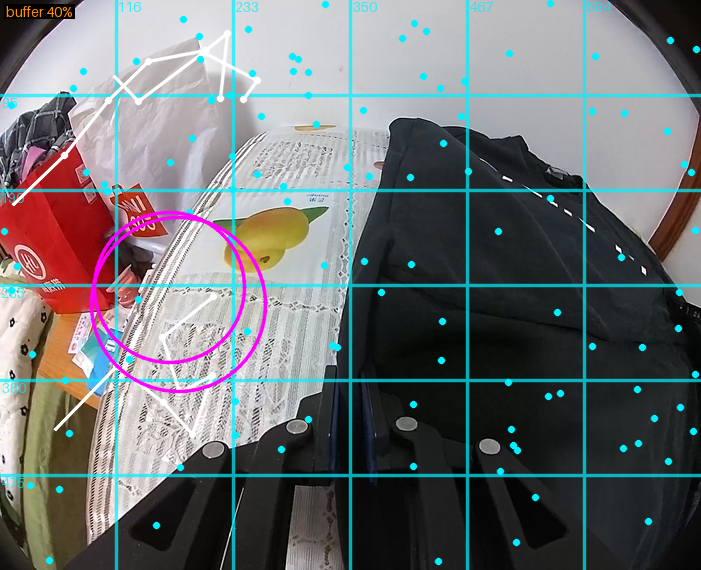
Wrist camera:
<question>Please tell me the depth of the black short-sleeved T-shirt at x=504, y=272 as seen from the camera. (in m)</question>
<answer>0.138</answer>
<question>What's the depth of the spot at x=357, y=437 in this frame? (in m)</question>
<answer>0.093</answer>
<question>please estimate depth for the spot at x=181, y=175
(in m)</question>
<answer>0.276</answer>
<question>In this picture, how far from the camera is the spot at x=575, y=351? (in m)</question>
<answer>0.122</answer>
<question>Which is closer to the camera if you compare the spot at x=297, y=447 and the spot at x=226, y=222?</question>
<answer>spot at x=297, y=447</answer>
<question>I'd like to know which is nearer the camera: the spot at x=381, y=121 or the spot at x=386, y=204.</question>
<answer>spot at x=386, y=204</answer>
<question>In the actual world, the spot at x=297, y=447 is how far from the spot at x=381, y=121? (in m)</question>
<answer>0.395</answer>
